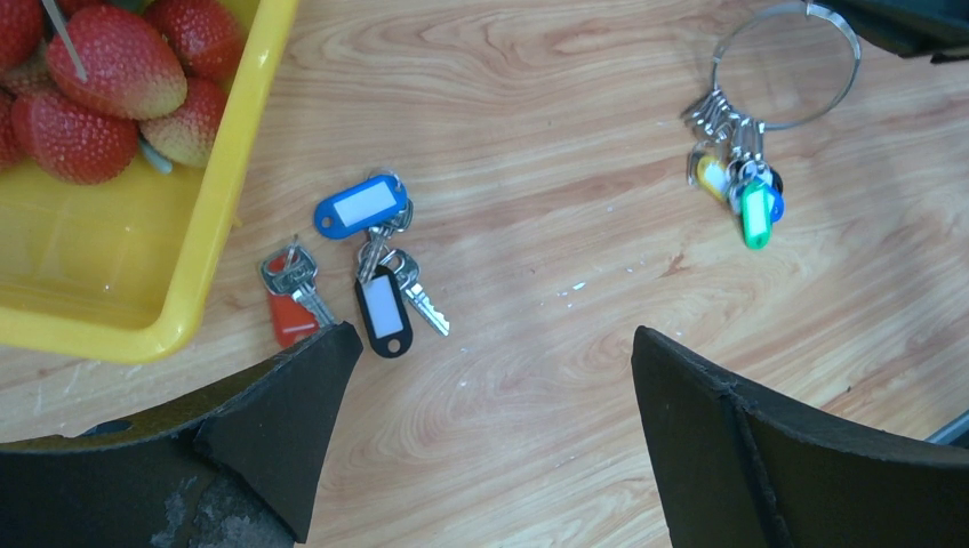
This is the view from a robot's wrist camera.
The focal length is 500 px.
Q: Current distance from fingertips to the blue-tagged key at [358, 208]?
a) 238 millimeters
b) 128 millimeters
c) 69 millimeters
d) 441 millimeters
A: b)
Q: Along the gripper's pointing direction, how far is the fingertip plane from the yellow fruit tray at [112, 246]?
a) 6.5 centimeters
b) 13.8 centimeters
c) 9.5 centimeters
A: a)
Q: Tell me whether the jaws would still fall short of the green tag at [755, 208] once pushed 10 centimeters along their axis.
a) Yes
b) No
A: a)
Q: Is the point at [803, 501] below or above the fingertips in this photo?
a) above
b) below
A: b)
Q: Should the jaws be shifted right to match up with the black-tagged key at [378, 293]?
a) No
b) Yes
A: a)
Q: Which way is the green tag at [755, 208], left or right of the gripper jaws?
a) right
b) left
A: a)
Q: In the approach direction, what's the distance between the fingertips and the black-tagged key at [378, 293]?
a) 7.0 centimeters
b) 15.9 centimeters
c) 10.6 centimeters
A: a)
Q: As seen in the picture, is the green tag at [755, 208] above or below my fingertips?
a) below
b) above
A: b)
